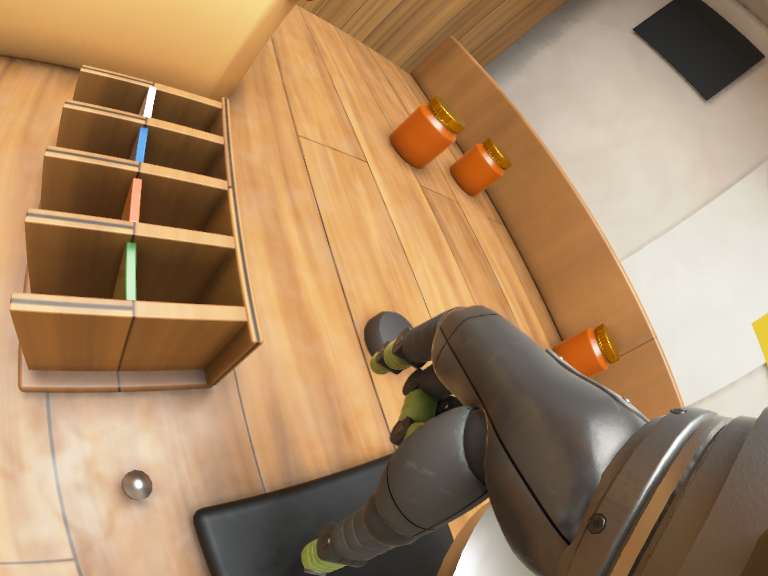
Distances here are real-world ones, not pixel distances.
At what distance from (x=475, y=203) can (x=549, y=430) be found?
2.849 feet

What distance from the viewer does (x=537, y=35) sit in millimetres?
1876

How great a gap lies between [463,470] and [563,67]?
240.3 cm

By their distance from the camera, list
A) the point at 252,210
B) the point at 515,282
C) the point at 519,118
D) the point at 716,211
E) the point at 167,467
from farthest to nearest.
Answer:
the point at 716,211 > the point at 519,118 > the point at 515,282 > the point at 252,210 > the point at 167,467

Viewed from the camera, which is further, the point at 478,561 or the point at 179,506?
the point at 179,506

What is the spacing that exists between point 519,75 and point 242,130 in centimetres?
219.0

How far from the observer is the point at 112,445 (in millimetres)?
172

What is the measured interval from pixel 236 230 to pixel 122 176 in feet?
0.27

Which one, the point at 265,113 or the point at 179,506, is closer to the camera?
the point at 179,506

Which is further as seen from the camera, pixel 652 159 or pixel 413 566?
pixel 652 159

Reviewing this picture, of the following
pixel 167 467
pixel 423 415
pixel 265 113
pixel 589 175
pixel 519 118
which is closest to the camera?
pixel 423 415

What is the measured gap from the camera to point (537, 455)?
6.9 cm

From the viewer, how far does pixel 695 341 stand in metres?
1.27

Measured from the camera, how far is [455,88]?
1088mm

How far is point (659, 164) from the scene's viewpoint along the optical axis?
142.9 centimetres

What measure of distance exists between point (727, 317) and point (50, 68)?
7.043 feet

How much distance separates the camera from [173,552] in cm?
16.1

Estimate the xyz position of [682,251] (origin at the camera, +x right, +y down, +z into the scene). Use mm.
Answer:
(1386, -170, 1343)

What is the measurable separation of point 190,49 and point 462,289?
0.51m

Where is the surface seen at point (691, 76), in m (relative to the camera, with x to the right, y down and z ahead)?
(1.581, -1.087, 1.235)

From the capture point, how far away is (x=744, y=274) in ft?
3.67

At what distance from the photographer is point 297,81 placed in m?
0.58

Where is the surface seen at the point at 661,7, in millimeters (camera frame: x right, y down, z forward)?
(1611, -1628, 1295)
